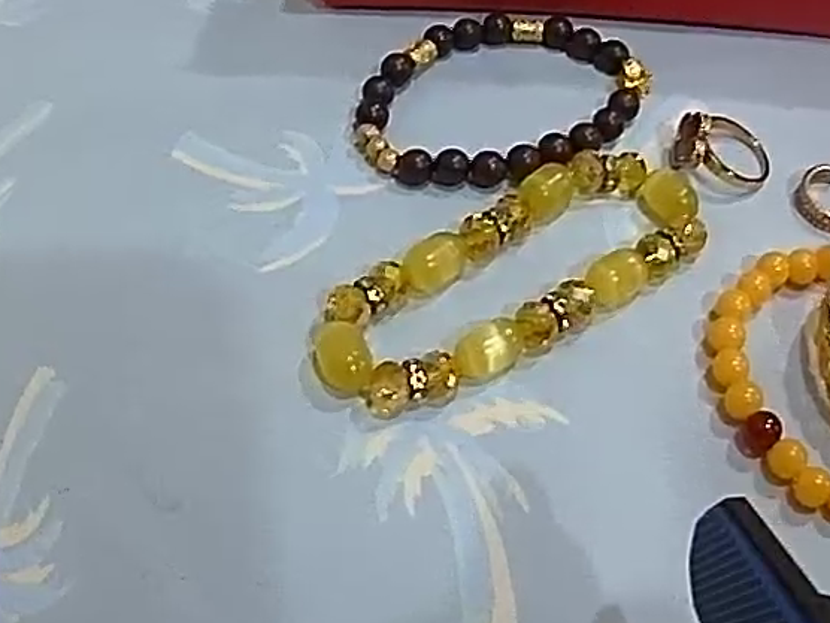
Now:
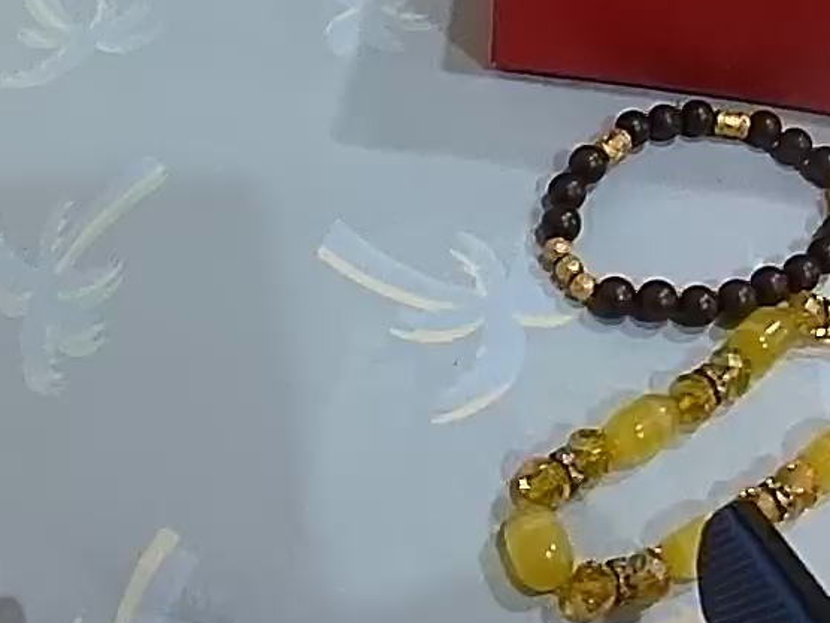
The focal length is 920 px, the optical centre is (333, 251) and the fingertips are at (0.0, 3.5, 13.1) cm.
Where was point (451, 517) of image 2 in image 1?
[273, 341]
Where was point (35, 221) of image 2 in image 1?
out of view
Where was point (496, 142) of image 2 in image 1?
[324, 62]
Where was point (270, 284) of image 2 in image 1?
[131, 183]
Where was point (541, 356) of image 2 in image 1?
[352, 216]
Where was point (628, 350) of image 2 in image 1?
[429, 207]
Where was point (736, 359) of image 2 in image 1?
[519, 205]
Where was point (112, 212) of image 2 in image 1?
[9, 143]
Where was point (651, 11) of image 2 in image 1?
out of view
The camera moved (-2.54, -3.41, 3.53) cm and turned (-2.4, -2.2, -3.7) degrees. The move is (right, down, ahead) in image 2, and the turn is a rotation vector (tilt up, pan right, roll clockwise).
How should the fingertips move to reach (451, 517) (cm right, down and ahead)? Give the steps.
Match in image 1: (273, 341)
Lens distortion: small
With the camera's turn undone = (273, 341) rotated by (2.4, 2.2, 3.7) degrees = (304, 299)
Parallax in y = 299 - 517 = -218 px
Pixels from centre = 299 - 251 = 48 px
Depth = (focal length * move down - pixels from centre * move ahead) / parallax = (920 * (-3.41) - 48 * 3.53) / (-218) = (-3137.2 - 169.44) / (-218) = -3306.64 / (-218) = 15.2 cm
Right of the camera ~ 2.0 cm
Down from the camera ~ 4.6 cm
Offset = (right, down, depth) - fingertips = (2.0, 4.6, 15.2) - (0.0, 3.5, 13.1) = (2.0, 1.1, 2.1) cm
Would closing now pinch that exact spot? no
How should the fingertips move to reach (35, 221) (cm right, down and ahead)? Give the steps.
Match in image 1: out of view, so can't triangulate
Estimated depth ~ 19.0 cm
Right of the camera ~ -6.4 cm
Down from the camera ~ -0.6 cm
Offset = (right, down, depth) - fingertips = (-6.4, -0.6, 19.0) - (0.0, 3.5, 13.1) = (-6.4, -4.1, 5.9) cm
Would closing now pinch that exact spot? no
